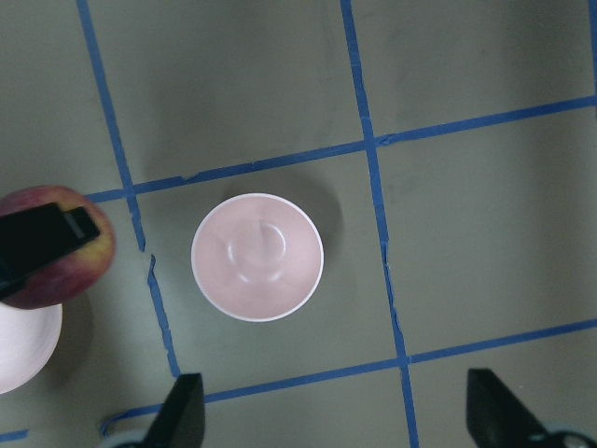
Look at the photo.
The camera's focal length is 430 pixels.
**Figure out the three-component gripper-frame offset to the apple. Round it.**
left by 0.18 m; up by 0.00 m; forward by 0.13 m

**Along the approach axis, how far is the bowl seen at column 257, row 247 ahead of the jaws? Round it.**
0.32 m

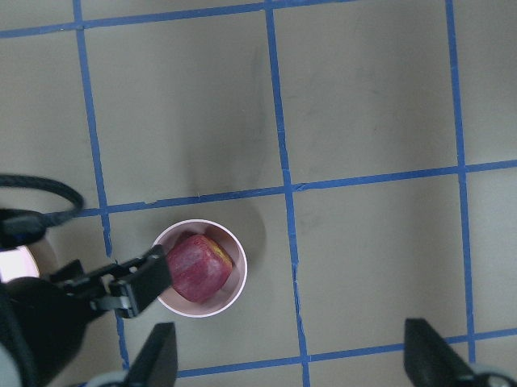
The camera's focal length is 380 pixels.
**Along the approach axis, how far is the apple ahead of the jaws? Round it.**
0.30 m

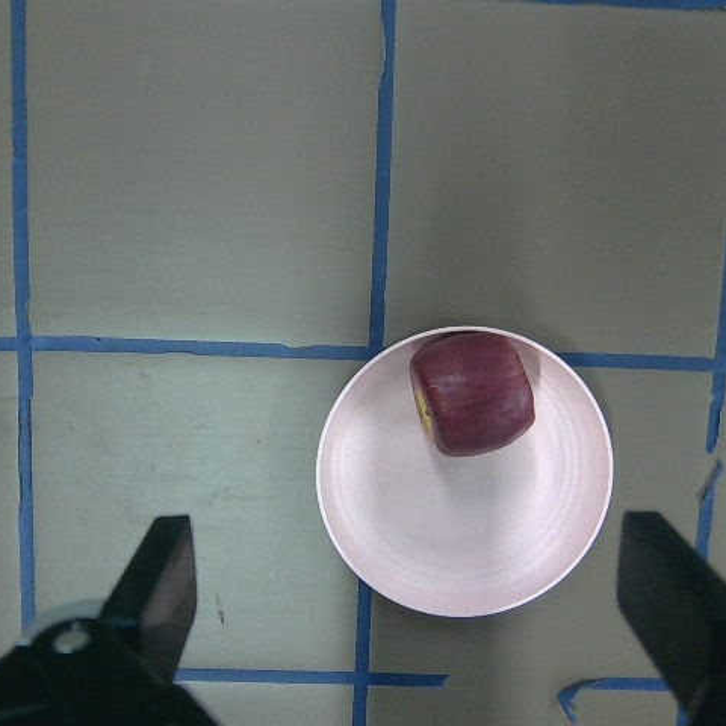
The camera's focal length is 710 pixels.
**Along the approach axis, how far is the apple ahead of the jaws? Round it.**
0.26 m

